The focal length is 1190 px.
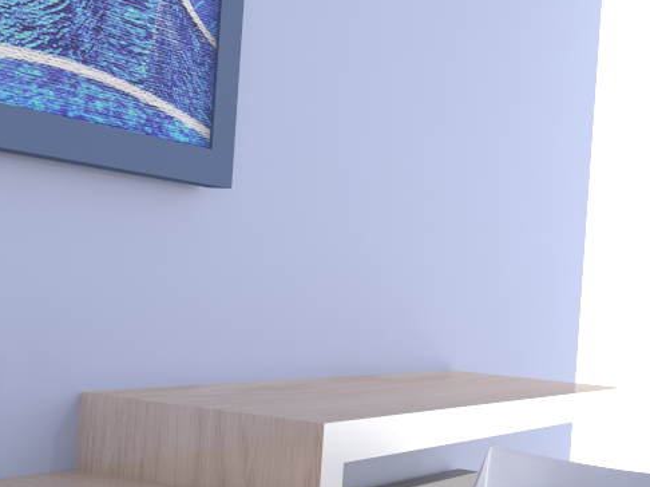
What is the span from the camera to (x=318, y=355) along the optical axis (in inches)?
98.4

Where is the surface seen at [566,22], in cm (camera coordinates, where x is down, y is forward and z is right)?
(-67, 355, 73)

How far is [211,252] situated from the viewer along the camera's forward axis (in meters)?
2.19

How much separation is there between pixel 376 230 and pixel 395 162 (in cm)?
17

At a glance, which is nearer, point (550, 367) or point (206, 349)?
point (206, 349)

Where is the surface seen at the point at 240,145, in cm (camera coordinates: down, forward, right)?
(-18, 225, -16)

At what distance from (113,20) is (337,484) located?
78 centimetres

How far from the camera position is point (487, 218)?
3.15 meters

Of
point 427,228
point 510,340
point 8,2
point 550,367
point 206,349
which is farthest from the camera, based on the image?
point 550,367

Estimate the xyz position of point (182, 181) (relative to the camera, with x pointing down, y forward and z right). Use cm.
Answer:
(-10, 204, -24)

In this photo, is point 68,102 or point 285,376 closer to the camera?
point 68,102

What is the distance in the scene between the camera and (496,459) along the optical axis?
6.28 feet

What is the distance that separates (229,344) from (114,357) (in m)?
0.30

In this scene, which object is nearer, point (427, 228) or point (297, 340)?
point (297, 340)

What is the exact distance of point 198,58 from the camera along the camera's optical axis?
204cm

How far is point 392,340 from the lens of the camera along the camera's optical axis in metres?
2.75

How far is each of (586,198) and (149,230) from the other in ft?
6.72

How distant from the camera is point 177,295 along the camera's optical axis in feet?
6.95

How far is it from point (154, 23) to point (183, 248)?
40cm

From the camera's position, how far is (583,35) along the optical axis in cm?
367

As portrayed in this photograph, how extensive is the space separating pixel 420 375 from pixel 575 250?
113 centimetres

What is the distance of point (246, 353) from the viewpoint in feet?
7.52

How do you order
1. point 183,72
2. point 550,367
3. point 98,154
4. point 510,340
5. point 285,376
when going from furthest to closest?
point 550,367
point 510,340
point 285,376
point 183,72
point 98,154
